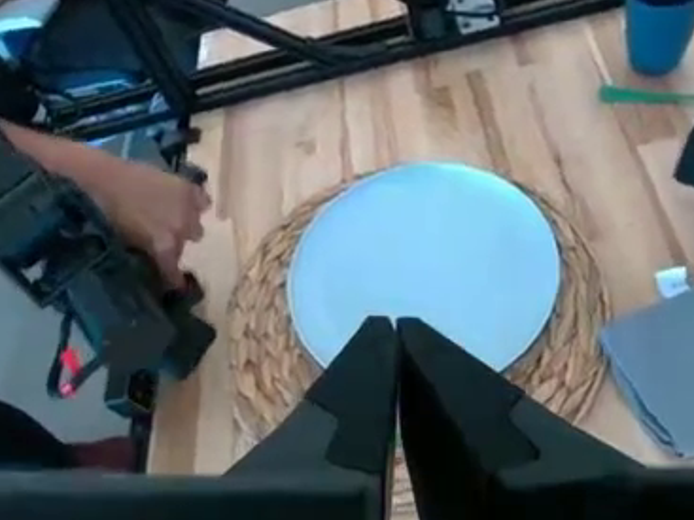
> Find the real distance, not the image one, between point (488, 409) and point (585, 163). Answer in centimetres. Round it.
My estimate is 65 cm.
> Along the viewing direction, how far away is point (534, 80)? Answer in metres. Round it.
Approximately 0.75 m.
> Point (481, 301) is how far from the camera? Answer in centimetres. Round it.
59 cm.
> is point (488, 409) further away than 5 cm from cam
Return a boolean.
True
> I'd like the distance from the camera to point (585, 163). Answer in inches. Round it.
Approximately 26 in.
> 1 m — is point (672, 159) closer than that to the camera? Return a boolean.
True
